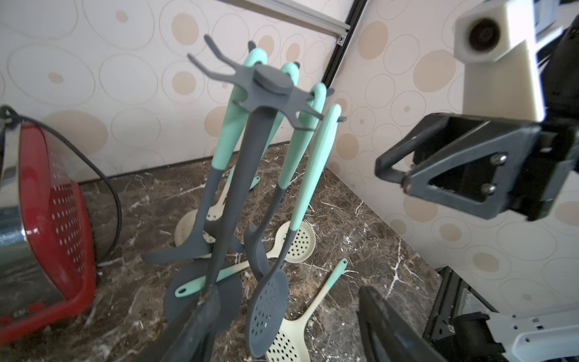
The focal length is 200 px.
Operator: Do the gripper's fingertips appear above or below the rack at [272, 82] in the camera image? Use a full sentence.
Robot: In the camera image, the gripper's fingertips are below the rack at [272, 82].
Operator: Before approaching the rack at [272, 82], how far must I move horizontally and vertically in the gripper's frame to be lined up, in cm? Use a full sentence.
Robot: To line the gripper up with the rack at [272, 82] in its own frame, it should move 0.9 centimeters left and 8.2 centimeters up.
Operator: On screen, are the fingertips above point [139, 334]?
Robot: Yes.
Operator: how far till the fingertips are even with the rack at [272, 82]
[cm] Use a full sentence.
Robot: Moving straight along its axis, the tool tip reaches the level of the rack at [272, 82] after 7.4 centimeters.
